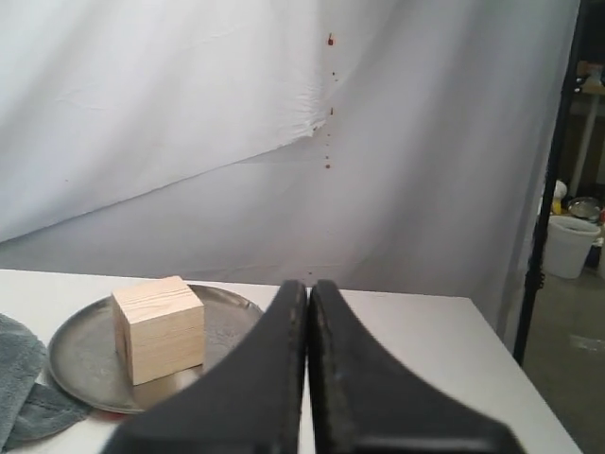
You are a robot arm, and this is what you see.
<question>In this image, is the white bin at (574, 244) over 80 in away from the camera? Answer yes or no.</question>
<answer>yes</answer>
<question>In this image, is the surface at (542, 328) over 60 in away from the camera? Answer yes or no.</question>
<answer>yes</answer>
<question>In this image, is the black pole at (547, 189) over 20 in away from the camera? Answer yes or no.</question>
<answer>yes</answer>
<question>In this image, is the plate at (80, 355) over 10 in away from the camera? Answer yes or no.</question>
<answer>yes</answer>
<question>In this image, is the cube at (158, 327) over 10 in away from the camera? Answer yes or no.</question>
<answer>yes</answer>
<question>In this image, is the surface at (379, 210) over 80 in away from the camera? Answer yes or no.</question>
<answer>no</answer>
